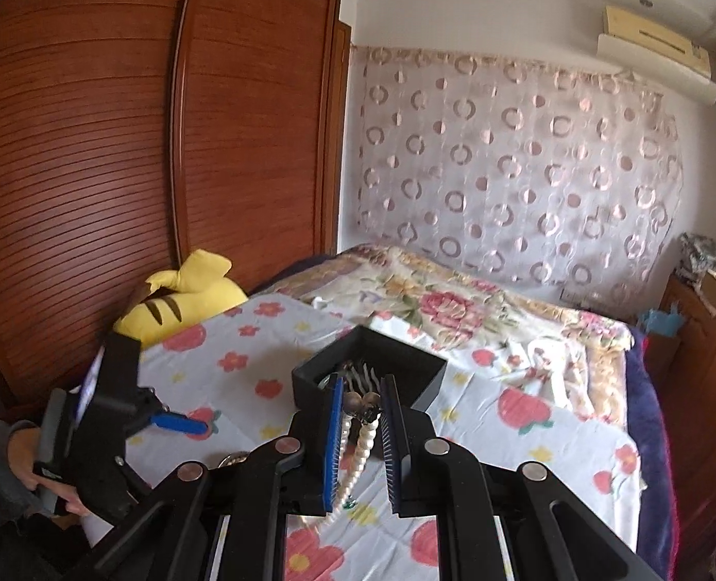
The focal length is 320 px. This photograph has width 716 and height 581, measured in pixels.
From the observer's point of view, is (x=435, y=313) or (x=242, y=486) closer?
(x=242, y=486)

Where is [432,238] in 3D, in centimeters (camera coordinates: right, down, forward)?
(52.2, -36.6, 216.2)

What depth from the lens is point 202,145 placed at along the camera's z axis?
0.821 meters

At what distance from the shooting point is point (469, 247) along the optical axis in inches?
80.69

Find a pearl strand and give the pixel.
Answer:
(358, 454)

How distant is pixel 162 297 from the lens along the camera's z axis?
72.2cm

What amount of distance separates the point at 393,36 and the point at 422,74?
40.7 cm

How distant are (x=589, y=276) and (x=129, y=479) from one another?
2.215m

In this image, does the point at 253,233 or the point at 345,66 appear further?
the point at 345,66

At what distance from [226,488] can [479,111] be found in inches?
85.18

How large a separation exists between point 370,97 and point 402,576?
2.449 meters

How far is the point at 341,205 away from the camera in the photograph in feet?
8.009

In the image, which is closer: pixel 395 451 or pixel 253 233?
pixel 395 451

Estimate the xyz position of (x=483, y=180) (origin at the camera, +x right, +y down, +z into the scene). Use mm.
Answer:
(800, -713, 1837)

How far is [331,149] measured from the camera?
1.359m

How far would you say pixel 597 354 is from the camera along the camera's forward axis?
87.8 cm

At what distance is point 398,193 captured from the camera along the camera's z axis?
2.177 m

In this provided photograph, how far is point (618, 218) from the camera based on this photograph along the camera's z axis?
1.414m
